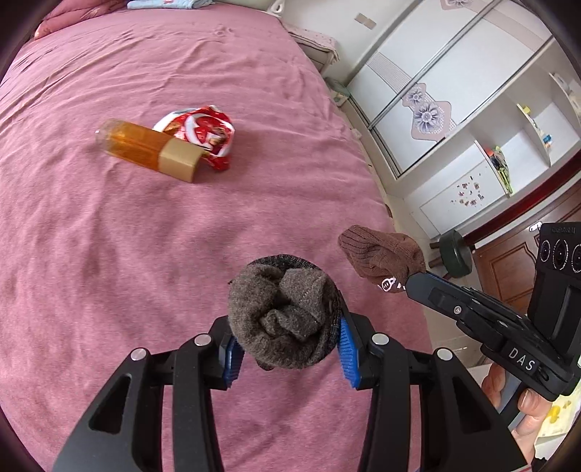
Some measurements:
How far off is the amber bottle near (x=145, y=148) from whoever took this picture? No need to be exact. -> Roughly 0.16 m from the viewpoint.
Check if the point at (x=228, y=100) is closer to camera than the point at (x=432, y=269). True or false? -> True.
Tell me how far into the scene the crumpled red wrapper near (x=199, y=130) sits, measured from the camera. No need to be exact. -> I'd say 0.19 m.
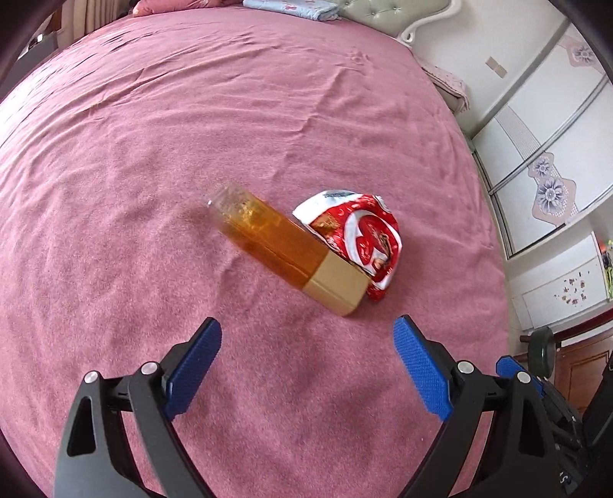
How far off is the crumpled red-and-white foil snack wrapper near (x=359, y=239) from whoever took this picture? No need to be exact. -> Roughly 0.17 m from the viewpoint.
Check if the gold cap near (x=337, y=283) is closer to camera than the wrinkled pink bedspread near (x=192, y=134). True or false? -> True.
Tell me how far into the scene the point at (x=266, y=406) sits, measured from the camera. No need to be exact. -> I'd say 0.12 m.
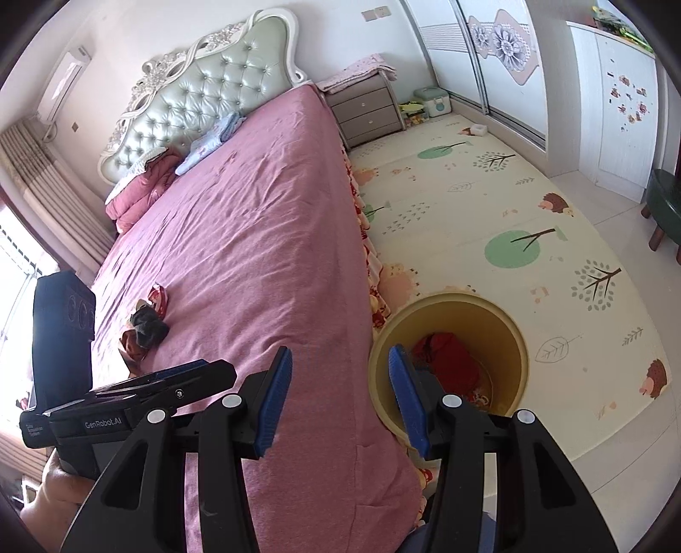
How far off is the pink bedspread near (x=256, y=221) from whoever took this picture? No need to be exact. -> Roughly 0.41 m from the viewpoint.
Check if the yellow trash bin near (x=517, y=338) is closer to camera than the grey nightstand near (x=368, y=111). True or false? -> True.
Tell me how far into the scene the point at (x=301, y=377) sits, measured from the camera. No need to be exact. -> I'd say 0.23 m.
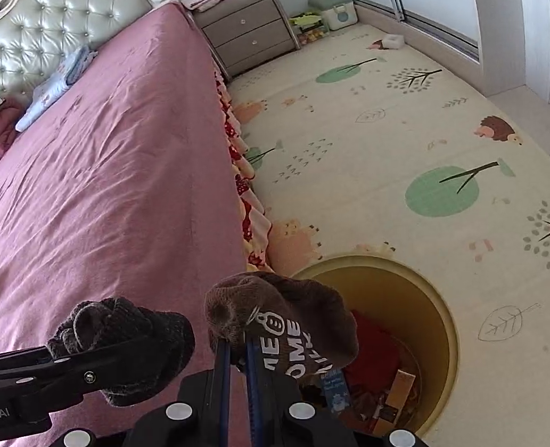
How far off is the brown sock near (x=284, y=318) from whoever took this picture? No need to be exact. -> Roughly 0.13 m from the viewpoint.
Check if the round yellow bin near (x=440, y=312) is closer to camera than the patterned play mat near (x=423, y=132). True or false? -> True.
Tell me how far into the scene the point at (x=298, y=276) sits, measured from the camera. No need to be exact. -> I'd say 0.46 m.
